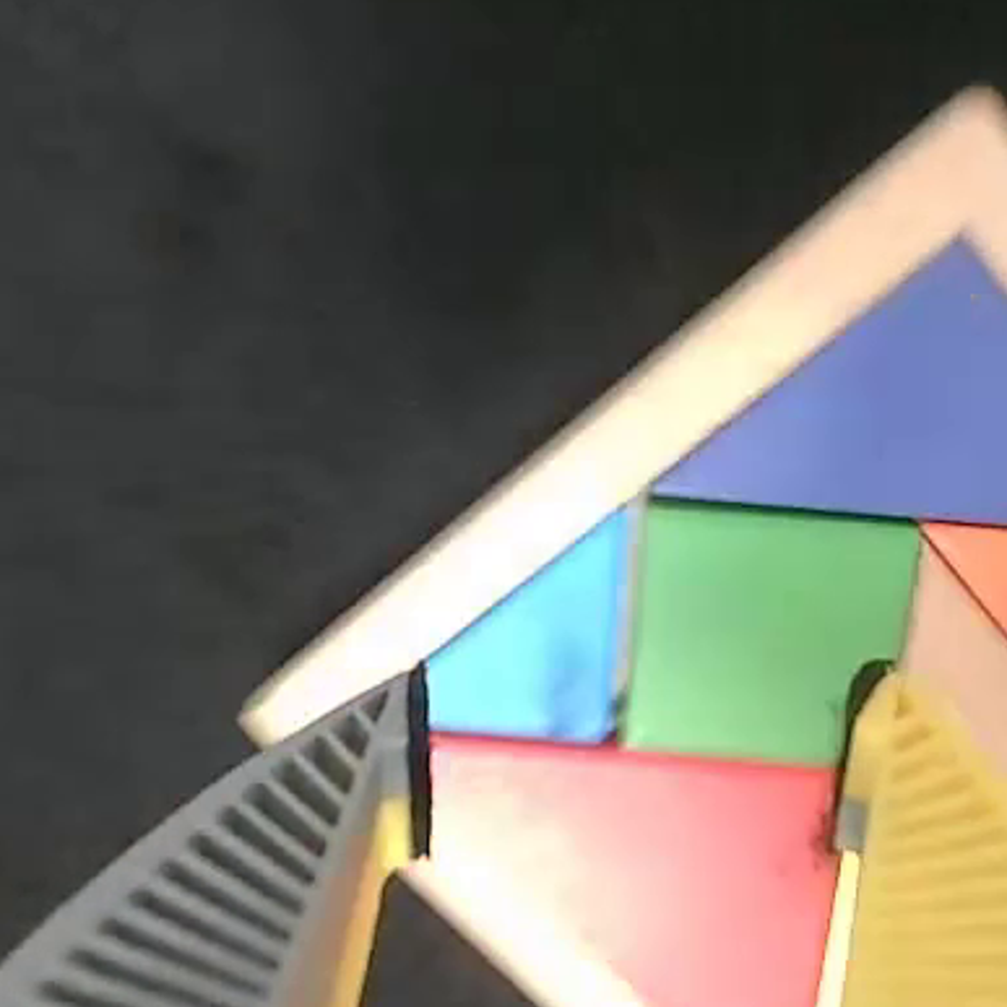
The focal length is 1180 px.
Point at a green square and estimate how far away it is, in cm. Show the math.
Position in the image: (763, 610)
Endpoints: (639, 620), (901, 648)
Apparent size = sqrt((901 - 639)**2 + (648 - 620)**2) = 263 px
Real size ~ 3.4 cm
Depth = focal length * real size / apparent size = 1180 * 3.4 / 263 = 15.3 cm
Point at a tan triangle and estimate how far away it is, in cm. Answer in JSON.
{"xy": [961, 654], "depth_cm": 15.7}
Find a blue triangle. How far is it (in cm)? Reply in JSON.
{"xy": [938, 412], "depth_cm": 14.5}
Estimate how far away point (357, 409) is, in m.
0.154
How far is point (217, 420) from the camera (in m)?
0.155
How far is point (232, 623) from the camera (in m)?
0.166
